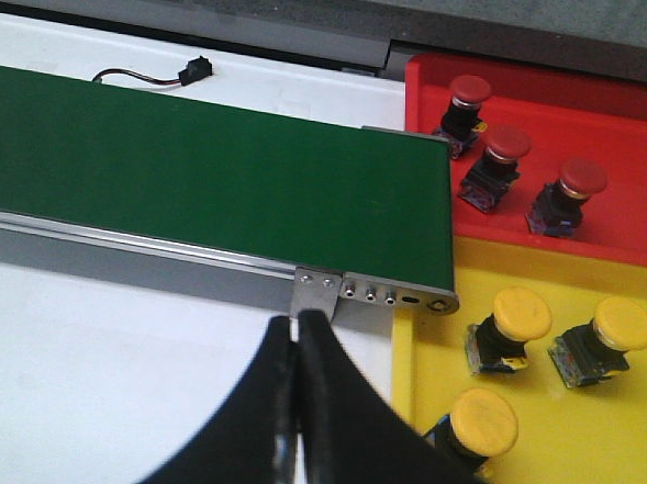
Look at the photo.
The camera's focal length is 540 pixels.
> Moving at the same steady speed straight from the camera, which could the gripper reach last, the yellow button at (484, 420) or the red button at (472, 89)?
the red button
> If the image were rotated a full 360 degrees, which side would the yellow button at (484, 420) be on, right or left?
right
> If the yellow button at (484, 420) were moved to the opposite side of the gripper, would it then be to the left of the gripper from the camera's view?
yes
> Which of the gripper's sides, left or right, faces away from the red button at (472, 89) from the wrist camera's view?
left
